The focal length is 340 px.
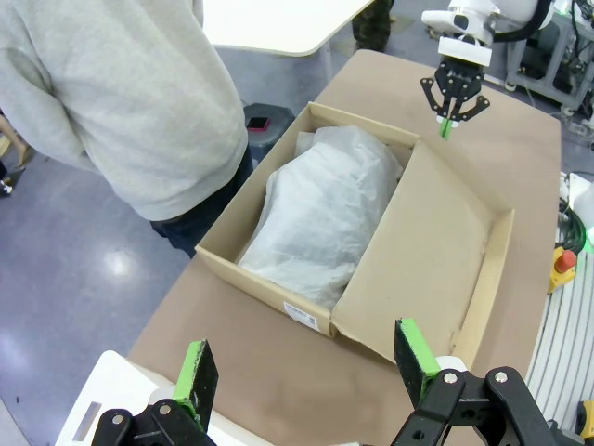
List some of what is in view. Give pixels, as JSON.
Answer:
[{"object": "box", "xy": [371, 232]}]

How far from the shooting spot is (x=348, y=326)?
0.392 metres

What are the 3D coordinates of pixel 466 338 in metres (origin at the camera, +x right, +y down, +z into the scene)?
(0.253, 0.165, 0.442)

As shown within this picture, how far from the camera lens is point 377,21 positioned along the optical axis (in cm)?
190.8

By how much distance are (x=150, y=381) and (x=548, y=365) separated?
0.707 m

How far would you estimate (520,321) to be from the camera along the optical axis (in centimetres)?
45.7

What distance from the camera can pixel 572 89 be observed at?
1.661 m

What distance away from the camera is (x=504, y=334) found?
1.484 feet

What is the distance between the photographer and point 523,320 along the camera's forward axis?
0.457 m

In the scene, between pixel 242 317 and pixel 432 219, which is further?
pixel 242 317

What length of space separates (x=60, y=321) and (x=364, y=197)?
1.901 m

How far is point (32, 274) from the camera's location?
68.67 inches

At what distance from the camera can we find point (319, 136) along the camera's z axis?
599 millimetres

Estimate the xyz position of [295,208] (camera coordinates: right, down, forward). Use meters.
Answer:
(-0.002, -0.028, 0.475)

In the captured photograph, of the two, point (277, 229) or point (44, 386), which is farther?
point (44, 386)

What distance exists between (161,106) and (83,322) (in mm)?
1576

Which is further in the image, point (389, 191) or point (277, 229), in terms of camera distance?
point (389, 191)

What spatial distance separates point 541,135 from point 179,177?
0.843 metres
